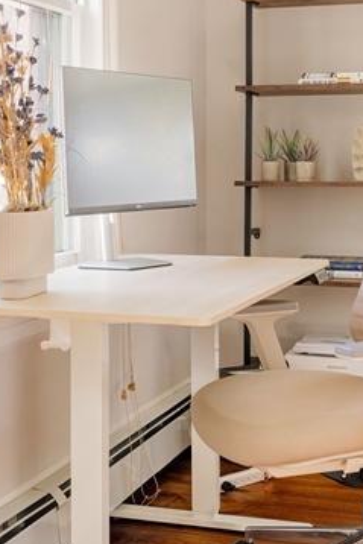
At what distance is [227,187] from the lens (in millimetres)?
3874

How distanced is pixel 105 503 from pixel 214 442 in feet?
0.88

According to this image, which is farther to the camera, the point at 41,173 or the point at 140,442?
the point at 140,442

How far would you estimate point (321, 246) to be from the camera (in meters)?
3.76

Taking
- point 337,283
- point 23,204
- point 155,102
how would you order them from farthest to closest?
point 337,283, point 155,102, point 23,204

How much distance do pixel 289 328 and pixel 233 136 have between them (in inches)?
32.4

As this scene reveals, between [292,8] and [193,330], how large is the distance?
5.20ft

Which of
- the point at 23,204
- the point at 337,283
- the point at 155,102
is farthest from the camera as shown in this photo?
the point at 337,283

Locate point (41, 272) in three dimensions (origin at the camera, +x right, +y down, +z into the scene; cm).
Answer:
(-30, 0, 208)

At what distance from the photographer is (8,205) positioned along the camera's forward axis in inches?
82.8

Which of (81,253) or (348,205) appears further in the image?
(348,205)

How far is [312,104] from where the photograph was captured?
3722 mm

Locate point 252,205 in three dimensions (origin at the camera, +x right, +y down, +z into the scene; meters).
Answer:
(0.29, -0.27, 3.85)

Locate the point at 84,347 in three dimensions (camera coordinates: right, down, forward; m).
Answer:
(-0.21, 0.16, 2.09)

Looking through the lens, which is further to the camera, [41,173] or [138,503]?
[138,503]

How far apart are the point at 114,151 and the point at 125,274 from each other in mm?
330

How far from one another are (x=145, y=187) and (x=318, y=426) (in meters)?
0.90

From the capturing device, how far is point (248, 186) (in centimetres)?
362

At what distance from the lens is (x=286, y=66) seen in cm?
376

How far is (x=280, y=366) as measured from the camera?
8.48 ft

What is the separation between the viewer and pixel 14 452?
245 cm

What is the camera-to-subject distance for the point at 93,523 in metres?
2.11

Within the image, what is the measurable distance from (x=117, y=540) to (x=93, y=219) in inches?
36.4
